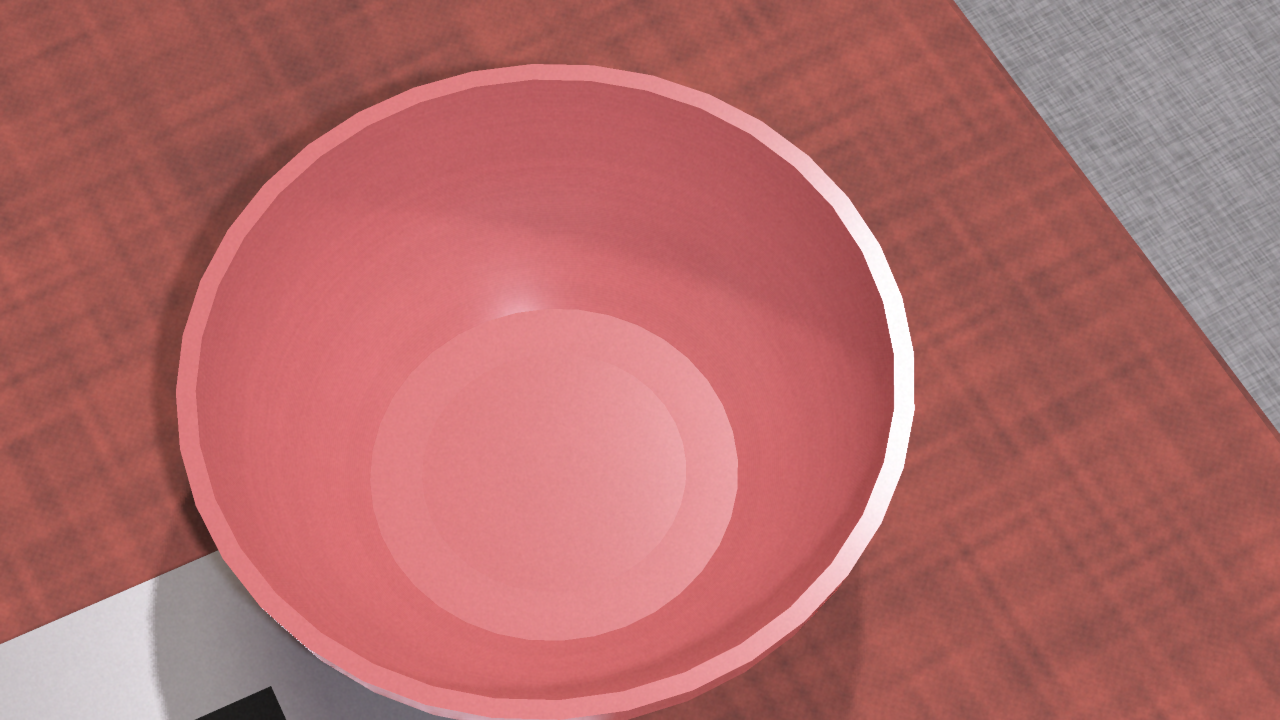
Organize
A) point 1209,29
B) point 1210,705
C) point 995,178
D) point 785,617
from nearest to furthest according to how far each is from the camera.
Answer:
point 785,617 → point 1210,705 → point 995,178 → point 1209,29

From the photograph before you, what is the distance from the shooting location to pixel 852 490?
17.62 inches

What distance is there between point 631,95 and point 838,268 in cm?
4.4

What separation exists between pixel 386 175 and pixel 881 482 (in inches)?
3.90

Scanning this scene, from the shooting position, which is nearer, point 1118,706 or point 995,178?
point 1118,706

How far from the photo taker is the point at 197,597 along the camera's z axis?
46.7cm

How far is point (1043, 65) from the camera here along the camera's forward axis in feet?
4.24

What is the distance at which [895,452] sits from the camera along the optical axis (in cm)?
43.5

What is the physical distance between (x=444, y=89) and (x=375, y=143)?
0.01 meters

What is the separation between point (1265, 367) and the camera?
122.2cm

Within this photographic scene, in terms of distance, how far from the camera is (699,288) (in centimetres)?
48.0

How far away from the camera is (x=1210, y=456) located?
479 millimetres

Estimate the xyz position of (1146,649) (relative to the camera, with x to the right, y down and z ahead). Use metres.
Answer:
(0.081, 0.046, 0.463)

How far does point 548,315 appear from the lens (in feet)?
1.59

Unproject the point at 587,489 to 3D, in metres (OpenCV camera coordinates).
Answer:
(-0.008, 0.021, 0.470)

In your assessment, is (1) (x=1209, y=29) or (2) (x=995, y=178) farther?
(1) (x=1209, y=29)

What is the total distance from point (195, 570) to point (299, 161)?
68 millimetres
